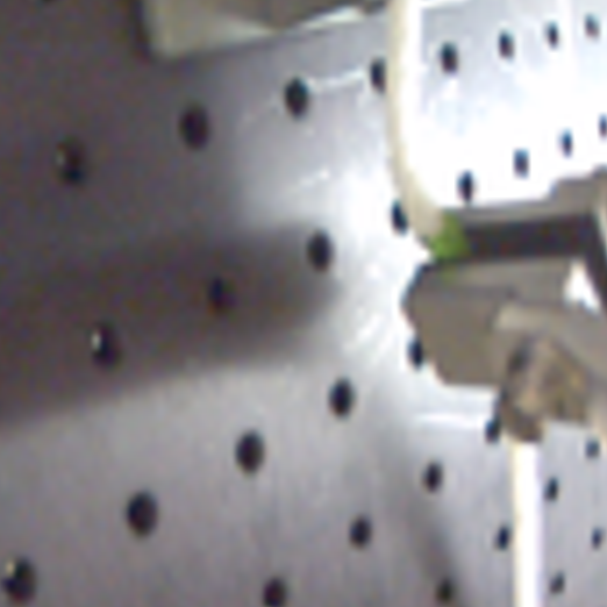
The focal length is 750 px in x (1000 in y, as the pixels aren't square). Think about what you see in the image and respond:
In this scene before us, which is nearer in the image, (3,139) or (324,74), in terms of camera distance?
(3,139)

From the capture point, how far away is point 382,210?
0.168 m

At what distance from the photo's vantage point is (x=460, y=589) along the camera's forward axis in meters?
0.191

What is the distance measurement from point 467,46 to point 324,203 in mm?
57

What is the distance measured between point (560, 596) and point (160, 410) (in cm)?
14.9

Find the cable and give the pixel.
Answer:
(396,53)

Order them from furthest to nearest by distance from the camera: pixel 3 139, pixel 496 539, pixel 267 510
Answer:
pixel 496 539 > pixel 267 510 > pixel 3 139

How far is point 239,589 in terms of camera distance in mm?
148

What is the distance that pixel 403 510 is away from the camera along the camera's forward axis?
17.6cm

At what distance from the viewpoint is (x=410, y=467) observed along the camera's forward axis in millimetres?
177

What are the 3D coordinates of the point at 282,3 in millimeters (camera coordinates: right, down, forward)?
(-4, -43, 139)

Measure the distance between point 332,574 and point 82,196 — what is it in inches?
3.29

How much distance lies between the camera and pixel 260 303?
0.149 meters

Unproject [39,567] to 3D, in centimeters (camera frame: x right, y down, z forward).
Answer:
(-4.6, 3.5, 12.3)

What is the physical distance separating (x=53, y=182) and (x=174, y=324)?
30 millimetres

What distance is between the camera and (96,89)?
0.126 metres

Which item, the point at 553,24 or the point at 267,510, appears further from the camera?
the point at 553,24

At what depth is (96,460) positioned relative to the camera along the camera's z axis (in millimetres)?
129
